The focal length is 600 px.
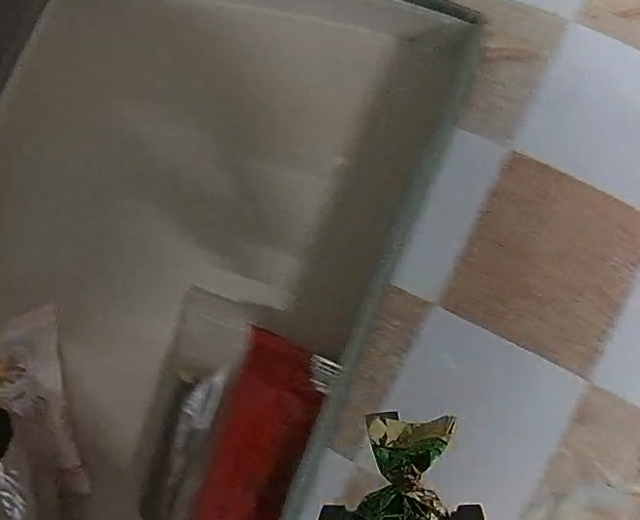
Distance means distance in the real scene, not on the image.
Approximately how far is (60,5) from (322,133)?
16.2 centimetres

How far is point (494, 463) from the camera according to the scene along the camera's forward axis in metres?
0.200

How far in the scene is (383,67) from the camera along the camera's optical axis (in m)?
0.235

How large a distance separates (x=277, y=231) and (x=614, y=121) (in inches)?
5.43

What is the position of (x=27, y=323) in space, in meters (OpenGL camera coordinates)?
(-0.136, -0.024, -0.252)

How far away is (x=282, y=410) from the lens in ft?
0.687

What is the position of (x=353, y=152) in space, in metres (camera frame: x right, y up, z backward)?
(0.012, 0.042, -0.232)

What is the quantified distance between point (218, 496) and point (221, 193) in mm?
120

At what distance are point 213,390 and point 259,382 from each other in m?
0.026

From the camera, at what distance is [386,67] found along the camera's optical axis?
23.4cm

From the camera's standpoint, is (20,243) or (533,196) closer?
(533,196)

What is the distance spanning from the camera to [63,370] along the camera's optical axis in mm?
255

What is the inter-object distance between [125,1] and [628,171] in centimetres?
24.9

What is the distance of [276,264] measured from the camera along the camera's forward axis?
0.763 feet

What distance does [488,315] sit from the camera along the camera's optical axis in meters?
0.210

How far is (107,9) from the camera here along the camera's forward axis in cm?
28.1

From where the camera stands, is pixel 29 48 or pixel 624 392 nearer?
pixel 624 392

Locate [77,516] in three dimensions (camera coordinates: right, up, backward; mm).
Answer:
(-115, -111, -241)

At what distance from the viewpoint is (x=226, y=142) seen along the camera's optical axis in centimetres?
24.8

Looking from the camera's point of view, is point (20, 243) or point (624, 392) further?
point (20, 243)

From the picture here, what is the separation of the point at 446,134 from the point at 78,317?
175 mm
